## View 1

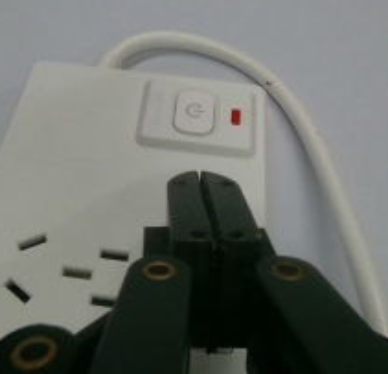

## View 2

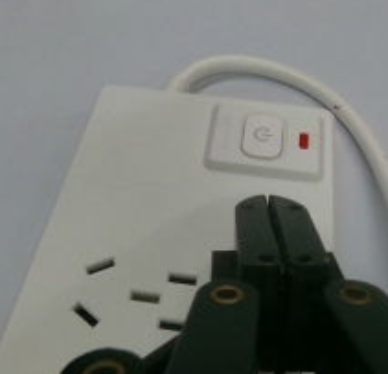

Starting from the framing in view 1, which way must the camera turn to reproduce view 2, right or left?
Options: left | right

left

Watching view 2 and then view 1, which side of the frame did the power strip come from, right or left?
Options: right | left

right

